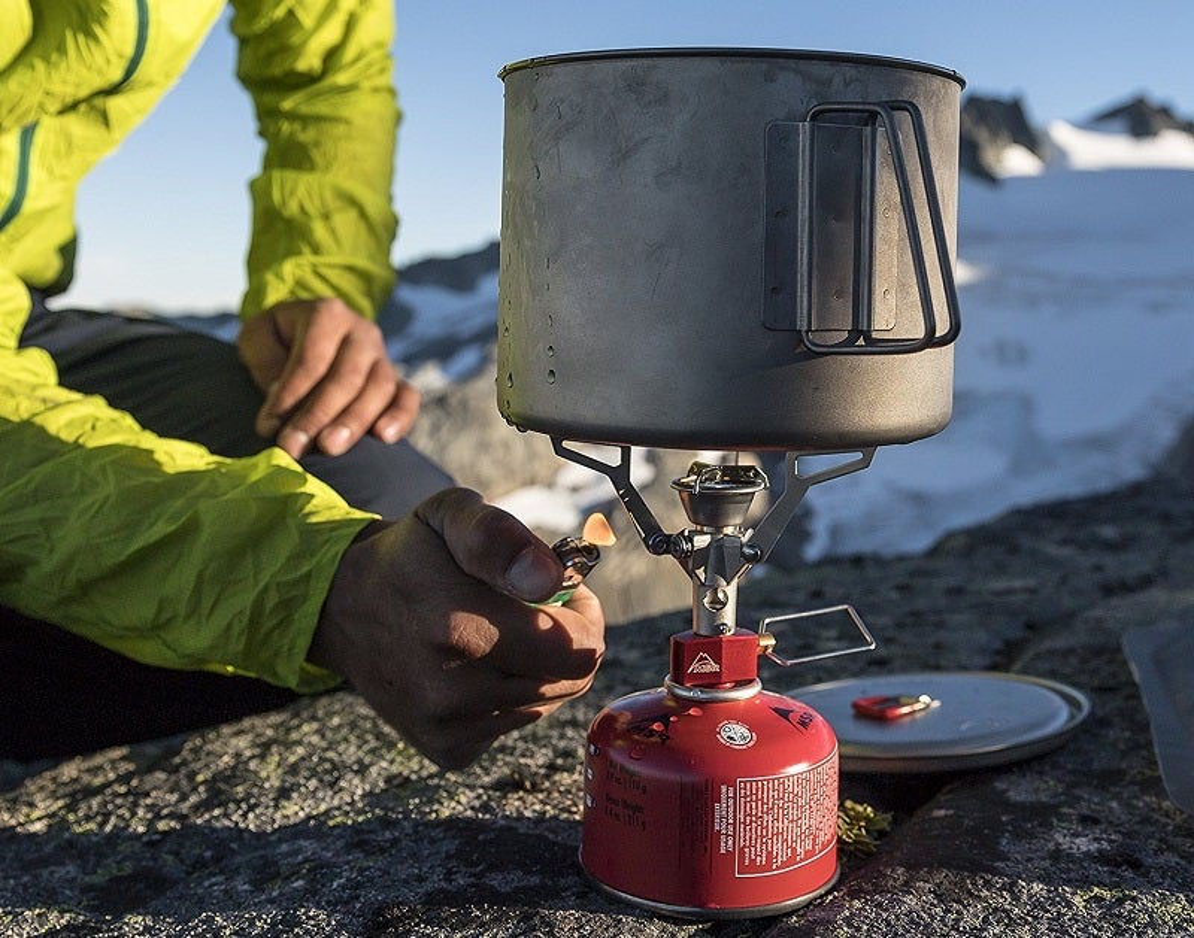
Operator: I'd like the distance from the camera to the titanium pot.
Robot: roughly 0.692 meters
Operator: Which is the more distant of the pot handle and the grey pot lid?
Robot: the grey pot lid
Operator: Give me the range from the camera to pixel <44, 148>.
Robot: roughly 1.011 meters
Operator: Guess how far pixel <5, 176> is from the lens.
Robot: roughly 0.988 meters
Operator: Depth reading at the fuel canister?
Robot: roughly 0.730 meters
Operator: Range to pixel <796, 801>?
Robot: roughly 0.744 meters
